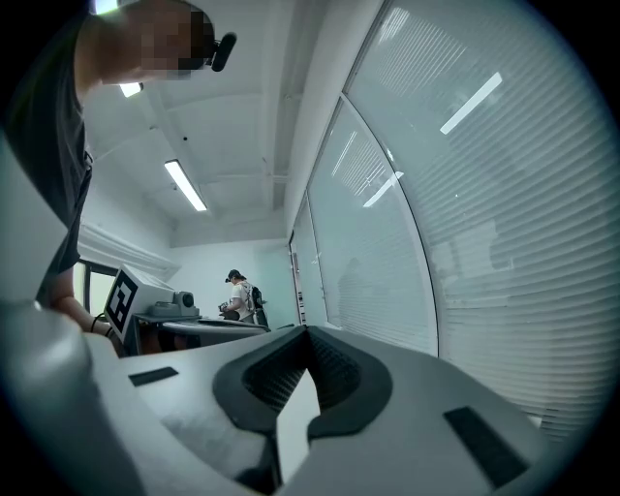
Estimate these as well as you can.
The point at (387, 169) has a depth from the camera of 0.52m.
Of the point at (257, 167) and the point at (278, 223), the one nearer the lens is the point at (257, 167).
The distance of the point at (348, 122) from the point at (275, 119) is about 1.43m.
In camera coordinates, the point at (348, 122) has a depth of 0.73m.
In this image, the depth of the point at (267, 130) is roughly 1.67m.
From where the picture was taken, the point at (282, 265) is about 3.20m away.
